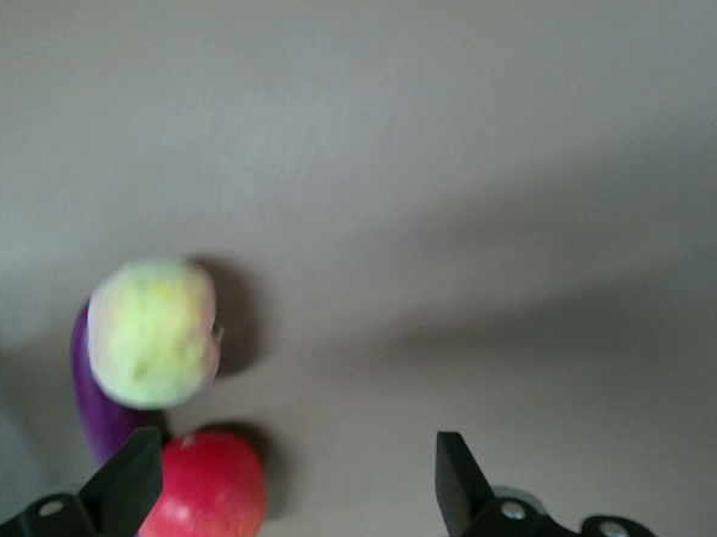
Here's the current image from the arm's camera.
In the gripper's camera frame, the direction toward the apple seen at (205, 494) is down.
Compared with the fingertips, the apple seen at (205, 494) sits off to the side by six centimetres left.
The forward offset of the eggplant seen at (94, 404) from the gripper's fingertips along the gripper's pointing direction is twelve centimetres.
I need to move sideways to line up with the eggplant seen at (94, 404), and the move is thirteen centimetres left.
